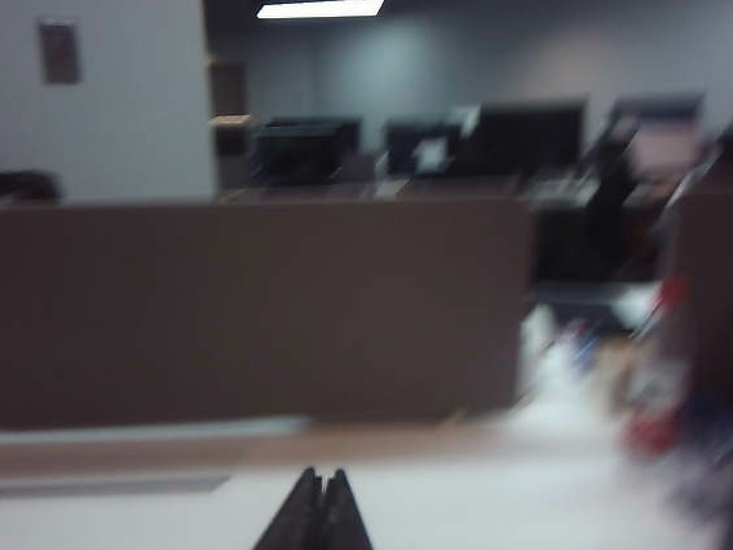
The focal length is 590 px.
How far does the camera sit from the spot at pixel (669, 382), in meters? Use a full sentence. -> The spot at pixel (669, 382) lies at roughly 0.75 m from the camera.
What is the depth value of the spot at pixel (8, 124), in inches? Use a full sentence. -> The estimated depth of the spot at pixel (8, 124) from the camera is 101 in.
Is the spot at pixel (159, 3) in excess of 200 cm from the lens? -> yes
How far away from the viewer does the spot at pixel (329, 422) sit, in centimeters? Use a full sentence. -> From the viewpoint of this photo, the spot at pixel (329, 422) is 91 cm away.
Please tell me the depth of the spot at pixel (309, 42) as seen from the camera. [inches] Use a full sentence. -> From the viewpoint of this photo, the spot at pixel (309, 42) is 237 in away.
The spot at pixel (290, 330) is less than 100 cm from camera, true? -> yes
